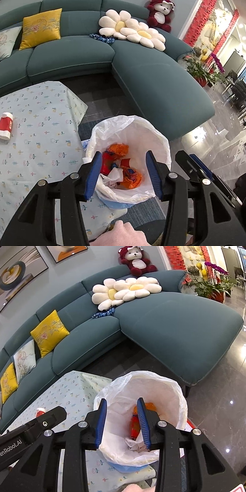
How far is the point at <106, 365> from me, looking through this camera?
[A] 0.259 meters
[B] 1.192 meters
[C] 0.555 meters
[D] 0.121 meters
B
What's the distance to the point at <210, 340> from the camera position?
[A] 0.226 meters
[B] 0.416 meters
B
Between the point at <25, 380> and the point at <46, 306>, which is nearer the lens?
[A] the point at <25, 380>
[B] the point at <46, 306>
A
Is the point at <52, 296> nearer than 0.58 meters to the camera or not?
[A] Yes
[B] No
B
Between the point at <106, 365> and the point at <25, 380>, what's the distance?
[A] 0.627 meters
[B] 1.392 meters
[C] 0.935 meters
C
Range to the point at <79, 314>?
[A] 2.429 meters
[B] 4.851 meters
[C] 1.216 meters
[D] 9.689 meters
C
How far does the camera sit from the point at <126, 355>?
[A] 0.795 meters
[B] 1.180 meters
B
